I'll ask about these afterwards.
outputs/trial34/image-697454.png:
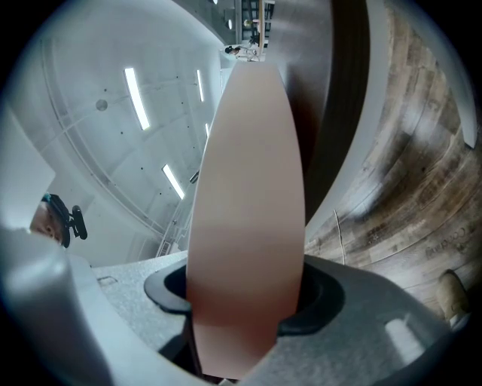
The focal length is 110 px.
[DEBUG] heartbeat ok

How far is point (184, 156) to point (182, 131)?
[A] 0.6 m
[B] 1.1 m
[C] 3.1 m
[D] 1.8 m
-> [B] 1.1 m
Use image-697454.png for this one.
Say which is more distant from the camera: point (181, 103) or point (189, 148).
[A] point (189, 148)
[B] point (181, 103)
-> [A] point (189, 148)
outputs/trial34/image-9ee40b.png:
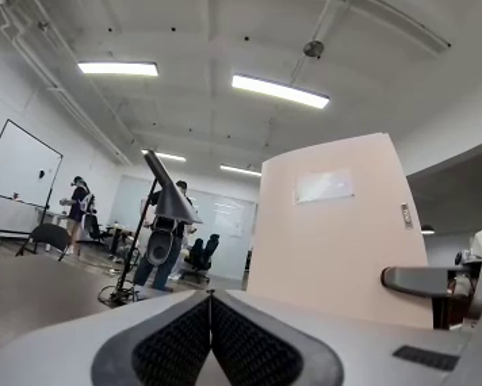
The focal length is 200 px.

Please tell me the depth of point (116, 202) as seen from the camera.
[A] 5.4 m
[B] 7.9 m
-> [A] 5.4 m
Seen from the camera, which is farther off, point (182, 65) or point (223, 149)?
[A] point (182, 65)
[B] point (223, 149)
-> [B] point (223, 149)
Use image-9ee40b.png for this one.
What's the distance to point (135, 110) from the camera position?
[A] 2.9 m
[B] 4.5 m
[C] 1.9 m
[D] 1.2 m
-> [B] 4.5 m
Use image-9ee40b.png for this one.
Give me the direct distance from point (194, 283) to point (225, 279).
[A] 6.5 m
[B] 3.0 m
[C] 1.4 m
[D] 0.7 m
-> [C] 1.4 m
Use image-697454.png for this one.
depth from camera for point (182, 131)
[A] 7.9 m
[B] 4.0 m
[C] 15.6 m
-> [B] 4.0 m
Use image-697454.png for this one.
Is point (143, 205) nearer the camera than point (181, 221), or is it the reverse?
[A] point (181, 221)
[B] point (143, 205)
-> [B] point (143, 205)
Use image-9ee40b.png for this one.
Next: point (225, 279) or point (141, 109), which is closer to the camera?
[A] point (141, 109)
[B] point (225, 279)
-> [A] point (141, 109)
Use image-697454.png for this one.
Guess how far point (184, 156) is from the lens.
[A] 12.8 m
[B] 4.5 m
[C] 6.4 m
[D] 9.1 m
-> [B] 4.5 m
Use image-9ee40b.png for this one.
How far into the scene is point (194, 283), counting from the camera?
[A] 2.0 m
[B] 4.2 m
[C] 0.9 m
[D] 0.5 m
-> [B] 4.2 m
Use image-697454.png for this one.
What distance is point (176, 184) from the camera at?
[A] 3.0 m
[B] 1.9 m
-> [A] 3.0 m
